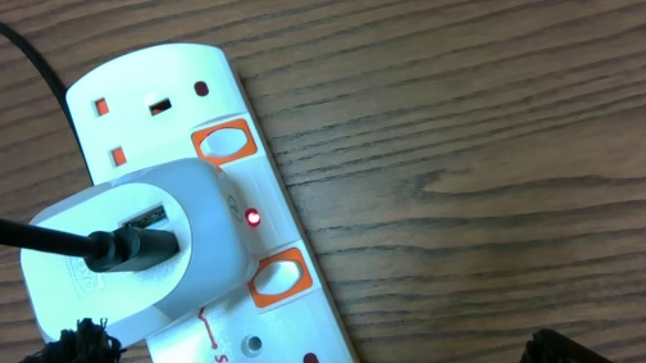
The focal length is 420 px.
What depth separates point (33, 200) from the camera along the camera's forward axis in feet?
0.616

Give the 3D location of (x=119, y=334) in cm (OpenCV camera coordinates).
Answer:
(-5.8, 4.3, 11.7)

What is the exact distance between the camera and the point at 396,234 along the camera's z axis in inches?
6.66

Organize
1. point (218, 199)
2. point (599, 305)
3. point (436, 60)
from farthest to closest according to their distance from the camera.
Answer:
point (436, 60) → point (599, 305) → point (218, 199)

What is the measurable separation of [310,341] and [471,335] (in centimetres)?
6.5

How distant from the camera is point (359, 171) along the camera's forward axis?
0.176m

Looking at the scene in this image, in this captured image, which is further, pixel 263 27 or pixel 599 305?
pixel 263 27

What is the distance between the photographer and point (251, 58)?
0.625 feet

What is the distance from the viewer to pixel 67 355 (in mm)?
76

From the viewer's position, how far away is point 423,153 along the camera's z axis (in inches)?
6.88

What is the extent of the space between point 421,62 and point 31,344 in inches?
8.16

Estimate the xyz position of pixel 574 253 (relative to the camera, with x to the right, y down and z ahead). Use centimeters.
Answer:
(10.0, 2.8, 16.1)

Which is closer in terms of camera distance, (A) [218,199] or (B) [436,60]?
(A) [218,199]

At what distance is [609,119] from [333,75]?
0.117 metres

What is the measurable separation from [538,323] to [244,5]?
0.611ft

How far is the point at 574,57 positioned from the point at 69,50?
0.229 metres

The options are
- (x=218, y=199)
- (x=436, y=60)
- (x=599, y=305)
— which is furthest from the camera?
(x=436, y=60)

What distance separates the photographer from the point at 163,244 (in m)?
0.110

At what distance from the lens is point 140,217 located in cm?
12.0

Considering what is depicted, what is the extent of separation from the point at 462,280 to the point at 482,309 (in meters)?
0.014

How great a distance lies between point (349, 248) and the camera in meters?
0.170

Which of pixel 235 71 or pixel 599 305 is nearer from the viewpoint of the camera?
pixel 599 305

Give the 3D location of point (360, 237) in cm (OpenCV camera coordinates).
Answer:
(1.6, 2.3, 17.0)
